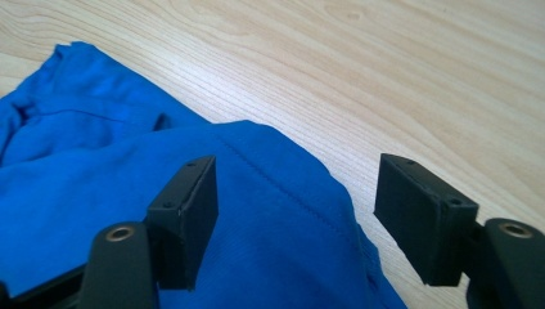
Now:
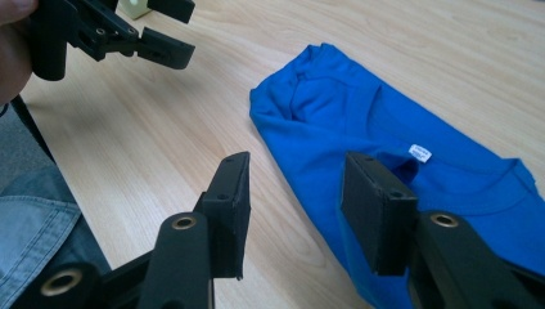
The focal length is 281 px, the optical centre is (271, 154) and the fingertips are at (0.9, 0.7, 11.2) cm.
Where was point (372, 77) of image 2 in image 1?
[160, 95]
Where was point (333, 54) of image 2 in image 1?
[88, 62]
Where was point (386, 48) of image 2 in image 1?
[192, 39]
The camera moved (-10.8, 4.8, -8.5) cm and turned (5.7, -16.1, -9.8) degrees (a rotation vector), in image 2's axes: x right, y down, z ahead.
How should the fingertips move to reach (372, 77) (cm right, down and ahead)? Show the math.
In image 1: (160, 95)
Lens distortion: small
With the camera's turn undone = (160, 95) rotated by (-5.7, 16.1, 9.8) degrees = (253, 116)
Disparity in x = 253 - 372 = -119 px
Pixels from centre = 253 - 271 = -18 px
Depth = (focal length * move right - pixels from centre * move ahead) / disparity = (281 * (-10.8) - (-18) * (-8.5)) / (-119) = (-3034.8 - 153) / (-119) = -3187.8 / (-119) = 26.8 cm
Right of the camera = (x - centre x) * depth / focal length = (372 - 271) * 26.8 / 281 = 9.6 cm
Down from the camera = (y - centre y) * depth / focal length = (77 - 154) * 26.8 / 281 = -7.3 cm
From the fingertips = (right, down, depth) - fingertips = (9.6, -7.3, 26.8) - (0.9, 0.7, 11.2) = (8.7, -8.0, 15.6) cm
Would the fingertips close on that exact spot? no
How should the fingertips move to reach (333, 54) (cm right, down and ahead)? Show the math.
In image 1: (88, 62)
Lens distortion: small
With the camera's turn undone = (88, 62) rotated by (-5.7, 16.1, 9.8) degrees = (201, 82)
Disparity in x = 201 - 333 = -132 px
Pixels from centre = 201 - 271 = -70 px
Depth = (focal length * move right - pixels from centre * move ahead) / disparity = (281 * (-10.8) - (-70) * (-8.5)) / (-132) = (-3034.8 - 595) / (-132) = -3629.8 / (-132) = 27.5 cm
Right of the camera = (x - centre x) * depth / focal length = (333 - 271) * 27.5 / 281 = 6.1 cm
Down from the camera = (y - centre y) * depth / focal length = (54 - 154) * 27.5 / 281 = -9.8 cm
From the fingertips = (right, down, depth) - fingertips = (6.1, -9.8, 27.5) - (0.9, 0.7, 11.2) = (5.2, -10.5, 16.3) cm
Would the fingertips close on that exact spot? no
